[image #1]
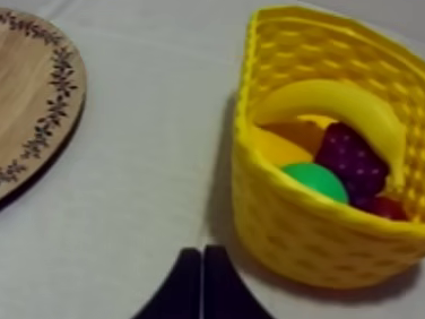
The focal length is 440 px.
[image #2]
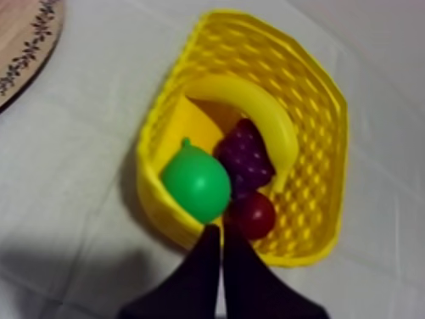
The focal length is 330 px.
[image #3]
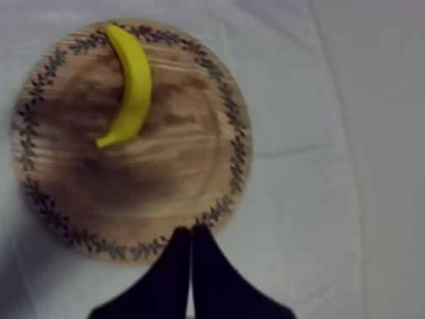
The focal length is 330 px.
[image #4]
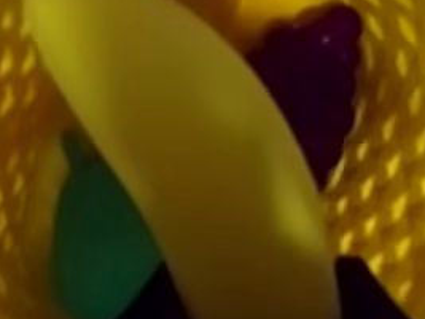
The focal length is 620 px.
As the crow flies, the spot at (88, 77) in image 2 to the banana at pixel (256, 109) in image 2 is 174 millimetres.
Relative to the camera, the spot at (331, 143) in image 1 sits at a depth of 342 millimetres.
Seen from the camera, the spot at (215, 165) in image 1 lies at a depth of 359 millimetres.
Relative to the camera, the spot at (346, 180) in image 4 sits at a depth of 283 millimetres.
